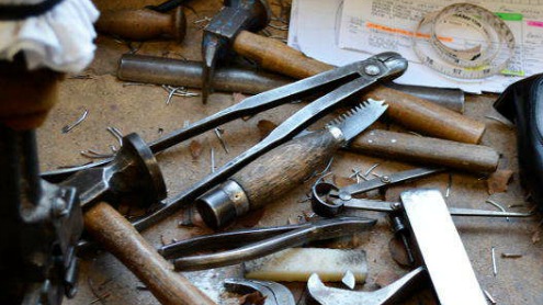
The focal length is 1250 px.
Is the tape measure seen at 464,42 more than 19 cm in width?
no
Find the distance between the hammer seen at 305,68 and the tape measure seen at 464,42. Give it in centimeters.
My estimate is 14.8 cm.
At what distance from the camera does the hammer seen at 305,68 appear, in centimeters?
Depth: 96.3 cm.
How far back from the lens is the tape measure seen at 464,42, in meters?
That's 1.034 m.
